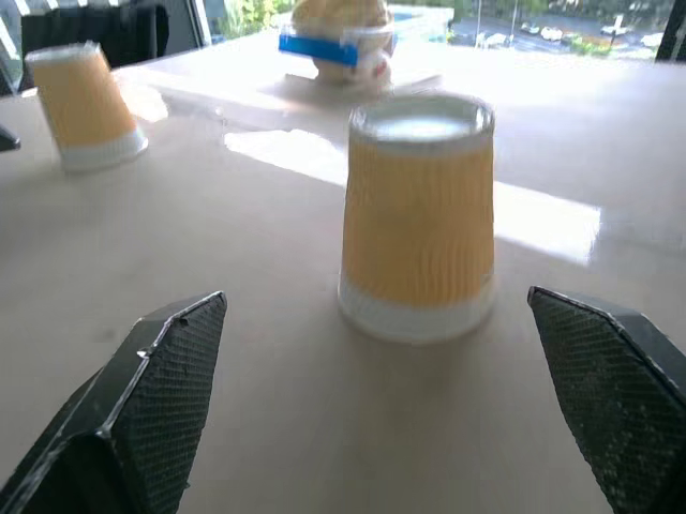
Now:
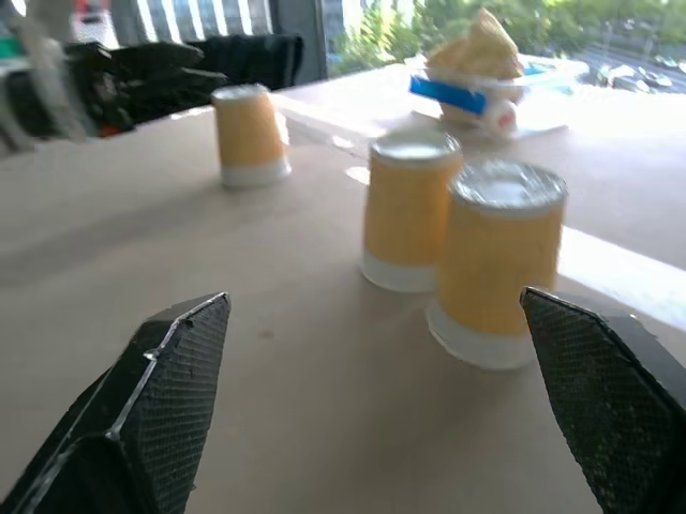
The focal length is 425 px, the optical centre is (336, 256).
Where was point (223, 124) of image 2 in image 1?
[47, 95]
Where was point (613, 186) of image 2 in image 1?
hidden
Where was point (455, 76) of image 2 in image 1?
[323, 29]
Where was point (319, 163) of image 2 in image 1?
[182, 134]
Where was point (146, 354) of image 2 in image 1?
on the gripper
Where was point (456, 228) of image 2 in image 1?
moved
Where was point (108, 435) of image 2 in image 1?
on the gripper
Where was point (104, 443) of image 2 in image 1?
on the gripper
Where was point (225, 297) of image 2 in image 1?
on the gripper
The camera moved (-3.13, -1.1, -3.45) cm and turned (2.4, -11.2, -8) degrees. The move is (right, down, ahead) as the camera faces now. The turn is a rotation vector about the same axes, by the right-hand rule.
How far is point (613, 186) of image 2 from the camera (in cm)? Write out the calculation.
Same point in image 1: hidden, so can't triangulate
Depth ≈ 34.4 cm
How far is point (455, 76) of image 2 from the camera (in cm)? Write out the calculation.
Same point in image 1: (323, 29)
Lens distortion: small
Corrected for the turn = (323, 29) rotated by (-2.4, 11.2, 8) degrees = (437, 53)
Shift in y = 53 - 76 = -23 px
Pixels from centre = 53 - 256 = -203 px
Depth = (focal length × move down - pixels from centre × move ahead) / shift = (425 × (-1.1) - (-203) × (-3.45)) / (-23) = (-467.5 - 700.35) / (-23) = -1167.85 / (-23) = 50.8 cm
